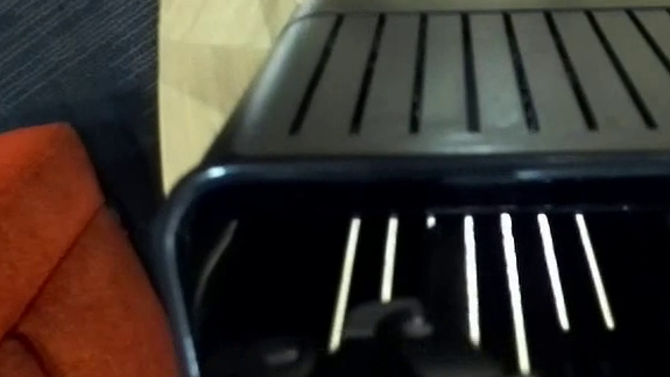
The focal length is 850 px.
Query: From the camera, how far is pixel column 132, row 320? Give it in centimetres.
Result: 68.2
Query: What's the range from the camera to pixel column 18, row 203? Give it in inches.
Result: 23.7
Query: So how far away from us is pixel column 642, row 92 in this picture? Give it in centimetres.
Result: 15.0
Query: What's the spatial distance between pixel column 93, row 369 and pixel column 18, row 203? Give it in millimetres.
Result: 124
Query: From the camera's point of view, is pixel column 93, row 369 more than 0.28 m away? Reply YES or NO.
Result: YES
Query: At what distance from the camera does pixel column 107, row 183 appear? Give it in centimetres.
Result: 86.4
